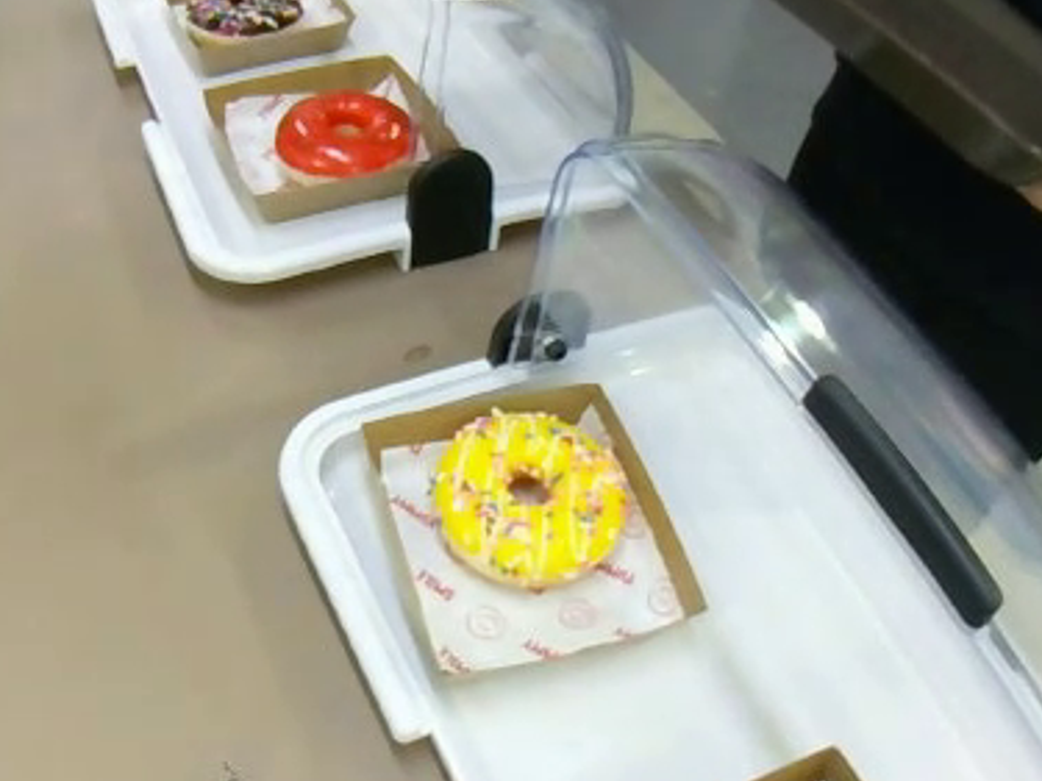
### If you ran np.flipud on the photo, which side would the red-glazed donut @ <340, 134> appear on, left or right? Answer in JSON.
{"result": "left"}

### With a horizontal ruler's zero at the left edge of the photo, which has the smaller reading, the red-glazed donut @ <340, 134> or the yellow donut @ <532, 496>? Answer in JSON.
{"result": "the red-glazed donut"}

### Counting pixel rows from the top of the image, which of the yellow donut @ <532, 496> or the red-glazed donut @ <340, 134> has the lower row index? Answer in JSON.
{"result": "the red-glazed donut"}

